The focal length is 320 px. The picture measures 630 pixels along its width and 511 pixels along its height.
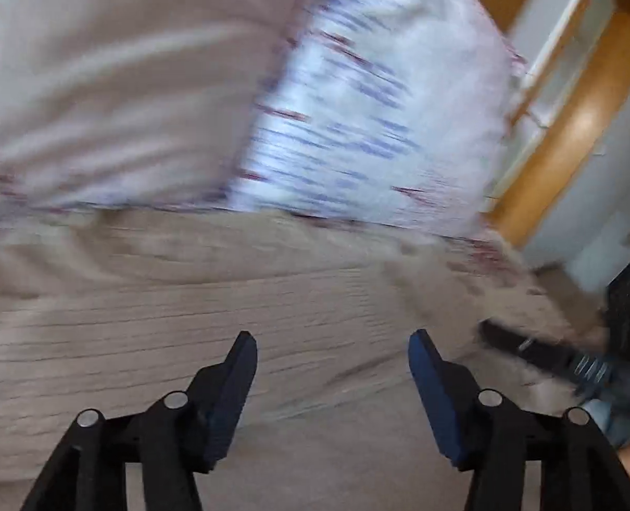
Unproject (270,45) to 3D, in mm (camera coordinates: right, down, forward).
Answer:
(-44, -193, 247)

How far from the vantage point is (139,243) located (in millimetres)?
225

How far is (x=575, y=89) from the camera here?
3.454 feet

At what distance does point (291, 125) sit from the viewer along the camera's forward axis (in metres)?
0.284

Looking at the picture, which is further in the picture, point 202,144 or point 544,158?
point 544,158

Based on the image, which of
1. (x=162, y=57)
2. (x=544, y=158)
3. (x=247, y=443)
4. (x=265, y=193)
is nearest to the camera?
(x=247, y=443)

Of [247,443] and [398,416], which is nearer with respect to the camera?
[247,443]

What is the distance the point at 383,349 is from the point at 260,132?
22.8 cm

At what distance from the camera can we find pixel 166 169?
242 mm

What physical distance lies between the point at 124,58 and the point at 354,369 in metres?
0.277

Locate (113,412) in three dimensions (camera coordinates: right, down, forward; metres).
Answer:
(-0.110, 0.084, 0.133)

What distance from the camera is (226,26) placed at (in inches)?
7.93

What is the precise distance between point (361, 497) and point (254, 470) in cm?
6.5

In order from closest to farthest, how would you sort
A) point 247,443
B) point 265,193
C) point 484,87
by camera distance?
point 247,443
point 265,193
point 484,87

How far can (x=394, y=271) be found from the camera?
332 mm

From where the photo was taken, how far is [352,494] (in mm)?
147

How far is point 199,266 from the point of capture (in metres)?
0.235

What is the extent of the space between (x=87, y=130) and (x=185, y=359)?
17.4 centimetres

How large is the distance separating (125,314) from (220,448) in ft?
0.484

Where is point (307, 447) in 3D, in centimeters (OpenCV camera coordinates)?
(-0.6, 11.2, 16.3)

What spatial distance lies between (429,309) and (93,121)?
347 mm

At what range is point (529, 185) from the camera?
1.371 m

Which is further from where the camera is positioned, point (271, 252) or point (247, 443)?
point (271, 252)
